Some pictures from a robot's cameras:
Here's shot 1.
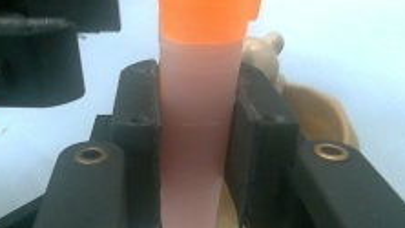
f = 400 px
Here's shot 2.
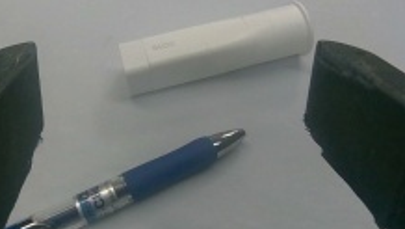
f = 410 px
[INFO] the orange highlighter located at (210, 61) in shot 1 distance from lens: 7.9cm
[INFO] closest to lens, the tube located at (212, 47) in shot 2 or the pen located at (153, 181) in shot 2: the pen
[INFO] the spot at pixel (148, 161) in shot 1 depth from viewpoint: 7.8cm
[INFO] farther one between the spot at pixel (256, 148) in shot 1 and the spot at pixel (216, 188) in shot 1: the spot at pixel (216, 188) in shot 1
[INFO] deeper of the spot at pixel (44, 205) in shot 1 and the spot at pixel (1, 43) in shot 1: the spot at pixel (1, 43) in shot 1
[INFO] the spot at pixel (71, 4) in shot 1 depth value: 15.9cm
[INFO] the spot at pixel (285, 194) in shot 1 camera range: 8.4cm
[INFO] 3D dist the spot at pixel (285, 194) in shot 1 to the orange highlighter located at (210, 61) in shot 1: 3.1cm
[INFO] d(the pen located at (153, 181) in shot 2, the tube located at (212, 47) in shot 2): 6.5cm
